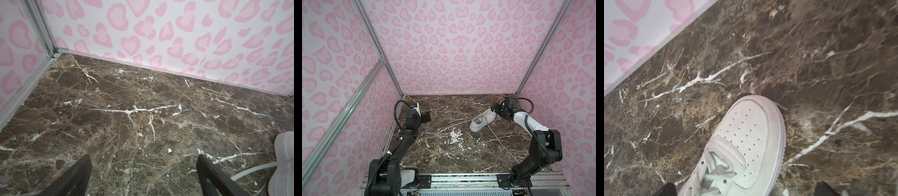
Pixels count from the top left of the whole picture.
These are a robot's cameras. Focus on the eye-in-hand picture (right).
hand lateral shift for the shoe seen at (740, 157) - left: 0.4 centimeters
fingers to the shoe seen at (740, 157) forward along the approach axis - 5.6 centimeters
